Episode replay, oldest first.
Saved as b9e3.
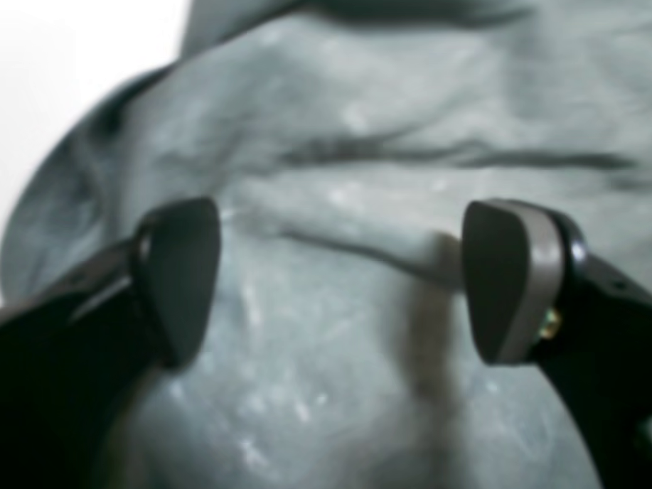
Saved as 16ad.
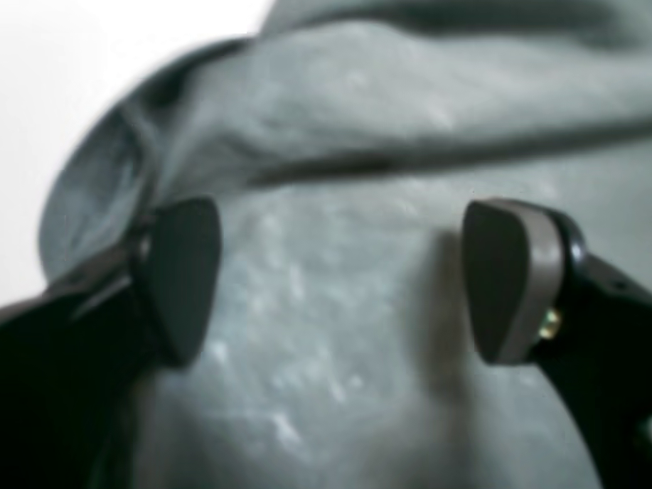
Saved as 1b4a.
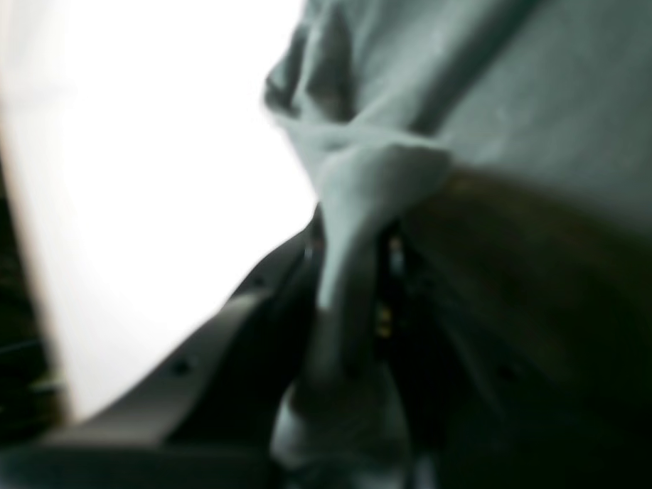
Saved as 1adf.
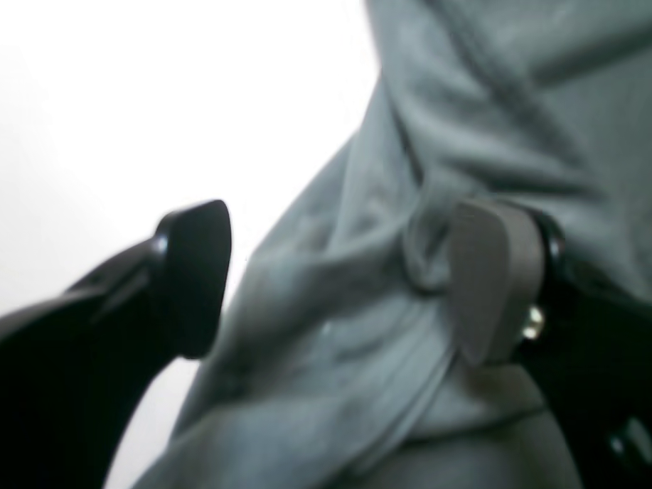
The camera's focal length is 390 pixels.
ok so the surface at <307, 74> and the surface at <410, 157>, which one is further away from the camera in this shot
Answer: The surface at <307, 74>.
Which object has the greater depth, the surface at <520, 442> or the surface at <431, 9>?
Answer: The surface at <431, 9>.
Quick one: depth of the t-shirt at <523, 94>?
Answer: Roughly 13.0 cm.
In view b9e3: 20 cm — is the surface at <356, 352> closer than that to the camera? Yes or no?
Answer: Yes.
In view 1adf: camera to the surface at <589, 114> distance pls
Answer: Roughly 14.0 cm.
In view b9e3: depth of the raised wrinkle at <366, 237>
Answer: Roughly 11.3 cm.
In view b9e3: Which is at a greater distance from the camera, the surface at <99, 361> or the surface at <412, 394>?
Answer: The surface at <412, 394>.
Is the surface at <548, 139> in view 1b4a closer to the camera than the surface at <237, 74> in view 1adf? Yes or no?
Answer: Yes.
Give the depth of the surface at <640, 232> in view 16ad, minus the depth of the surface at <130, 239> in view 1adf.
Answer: -4.4 cm.
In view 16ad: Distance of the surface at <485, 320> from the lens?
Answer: Roughly 8.7 cm.
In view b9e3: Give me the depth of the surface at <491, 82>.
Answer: Roughly 12.4 cm.
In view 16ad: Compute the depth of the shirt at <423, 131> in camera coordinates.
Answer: Roughly 11.4 cm.
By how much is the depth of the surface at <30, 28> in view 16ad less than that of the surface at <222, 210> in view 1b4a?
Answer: 15.4 cm.
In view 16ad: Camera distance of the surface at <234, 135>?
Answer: Roughly 10.9 cm.
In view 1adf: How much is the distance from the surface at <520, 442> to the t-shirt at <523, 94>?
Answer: Roughly 12.0 cm.
